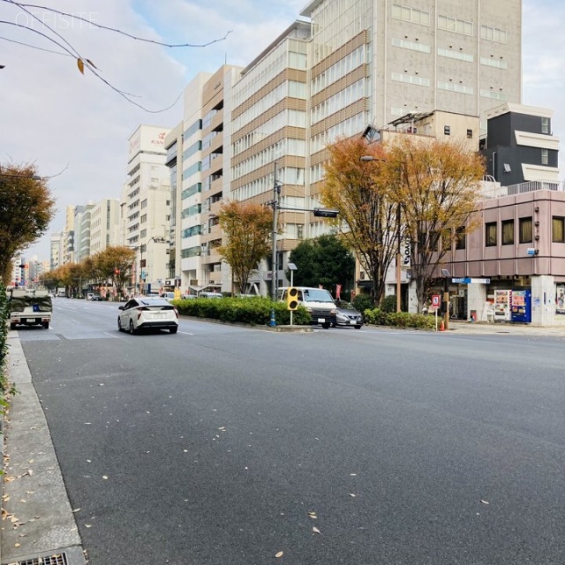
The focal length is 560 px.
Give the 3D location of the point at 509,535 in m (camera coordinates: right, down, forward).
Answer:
(1.48, 1.65, 3.63)

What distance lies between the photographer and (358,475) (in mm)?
4809

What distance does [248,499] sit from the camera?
14.1 feet

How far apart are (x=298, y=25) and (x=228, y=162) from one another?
20850 millimetres

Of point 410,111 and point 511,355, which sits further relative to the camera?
point 410,111

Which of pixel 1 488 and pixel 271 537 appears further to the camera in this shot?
pixel 1 488

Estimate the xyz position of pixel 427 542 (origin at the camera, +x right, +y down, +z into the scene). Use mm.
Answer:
(925, 1655, 3549)

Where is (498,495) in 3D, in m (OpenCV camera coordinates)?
(1.67, 1.65, 4.32)

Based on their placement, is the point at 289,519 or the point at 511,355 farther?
the point at 511,355

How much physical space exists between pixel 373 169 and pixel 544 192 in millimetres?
11221

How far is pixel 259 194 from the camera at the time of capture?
67.1m

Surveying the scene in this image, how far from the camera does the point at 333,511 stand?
405cm

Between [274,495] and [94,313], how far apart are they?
135ft

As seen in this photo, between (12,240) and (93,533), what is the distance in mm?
35407

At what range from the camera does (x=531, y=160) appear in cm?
5422

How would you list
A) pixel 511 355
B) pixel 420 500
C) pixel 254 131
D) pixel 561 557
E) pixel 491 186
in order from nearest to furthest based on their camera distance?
pixel 561 557
pixel 420 500
pixel 511 355
pixel 491 186
pixel 254 131

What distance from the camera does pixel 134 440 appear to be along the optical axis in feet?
19.9

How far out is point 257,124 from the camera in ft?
223

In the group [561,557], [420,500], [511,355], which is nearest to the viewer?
[561,557]

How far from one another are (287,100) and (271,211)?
46.3ft

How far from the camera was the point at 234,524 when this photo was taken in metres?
3.85

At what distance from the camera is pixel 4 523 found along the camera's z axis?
3928mm

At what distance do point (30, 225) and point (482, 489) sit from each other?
35726mm
